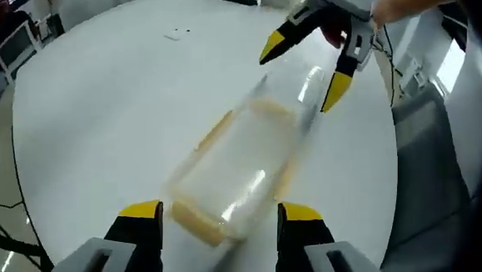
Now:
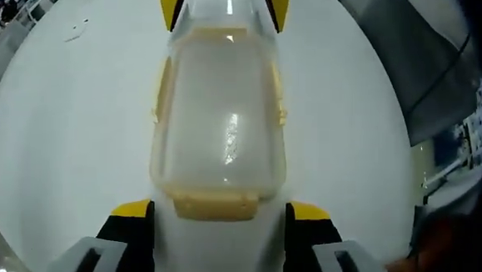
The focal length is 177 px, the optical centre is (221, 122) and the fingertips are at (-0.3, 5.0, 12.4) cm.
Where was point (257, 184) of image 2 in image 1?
[234, 225]
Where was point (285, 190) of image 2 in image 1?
[253, 241]
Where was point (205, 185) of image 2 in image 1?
[201, 207]
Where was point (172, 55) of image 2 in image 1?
[234, 110]
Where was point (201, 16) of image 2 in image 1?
[276, 89]
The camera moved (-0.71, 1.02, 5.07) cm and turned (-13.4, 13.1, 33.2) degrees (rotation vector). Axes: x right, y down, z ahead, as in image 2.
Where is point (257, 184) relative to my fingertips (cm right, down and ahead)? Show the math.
Same point in image 1: (234, 225)
Lens distortion: too large to triangulate
Depth by eye: about 13.7 cm
Right of the camera: about 3.0 cm
Down from the camera: about 5.1 cm
Offset = (right, down, depth) - fingertips = (3.0, 5.1, 13.7) - (-0.3, 5.0, 12.4) = (3.3, 0.1, 1.3) cm
Between the fingers? maybe
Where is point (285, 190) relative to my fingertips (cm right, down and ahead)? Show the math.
Same point in image 1: (253, 241)
Lens distortion: too large to triangulate
Depth by eye: about 13.5 cm
Right of the camera: about 5.4 cm
Down from the camera: about 5.7 cm
Offset = (right, down, depth) - fingertips = (5.4, 5.7, 13.5) - (-0.3, 5.0, 12.4) = (5.7, 0.7, 1.1) cm
Between the fingers? no
